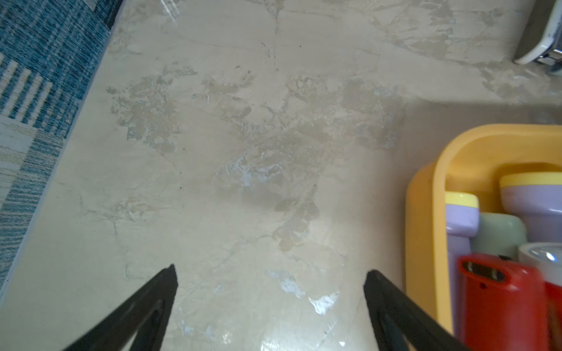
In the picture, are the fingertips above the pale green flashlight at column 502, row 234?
No.
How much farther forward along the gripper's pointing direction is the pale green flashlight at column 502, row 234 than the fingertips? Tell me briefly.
Approx. 5.4 centimeters.
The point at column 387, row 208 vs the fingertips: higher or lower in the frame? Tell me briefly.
In the frame, the point at column 387, row 208 appears higher than the fingertips.
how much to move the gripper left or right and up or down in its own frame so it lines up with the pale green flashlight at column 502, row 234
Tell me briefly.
Move 18.0 centimeters to the right and 2.3 centimeters down.
